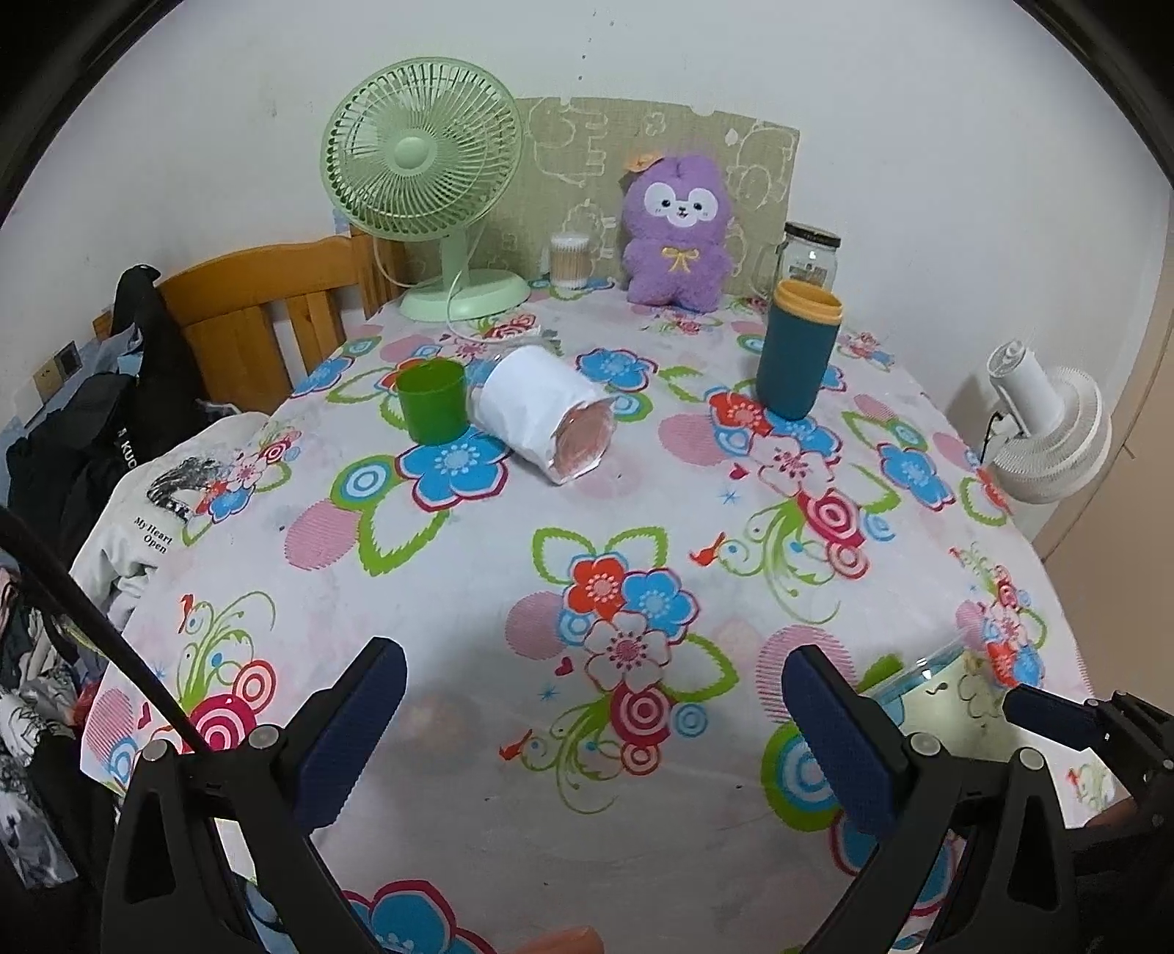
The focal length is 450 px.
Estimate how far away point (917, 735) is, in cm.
6.4
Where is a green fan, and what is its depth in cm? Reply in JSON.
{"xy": [423, 155], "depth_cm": 30.7}
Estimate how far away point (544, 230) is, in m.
0.55
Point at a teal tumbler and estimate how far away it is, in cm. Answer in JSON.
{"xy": [797, 349], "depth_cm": 30.7}
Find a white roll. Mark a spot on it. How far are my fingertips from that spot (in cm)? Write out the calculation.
Where the fingertips would meet: at (590, 629), depth ≈ 13.1 cm
White roll: at (540, 412), depth ≈ 25.2 cm
Forward = object depth − fingertip depth = 25.2 − 13.1 = 12.1 cm
Right of the fingertips ≈ -2.9 cm
Down from the fingertips ≈ -9.2 cm
Distance = √(forward² + right² + down²) = √(12.1² + (-2.9)² + (-9.2)²) = 15.5 cm
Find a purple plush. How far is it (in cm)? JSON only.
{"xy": [679, 235], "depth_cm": 46.0}
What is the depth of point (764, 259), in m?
0.55
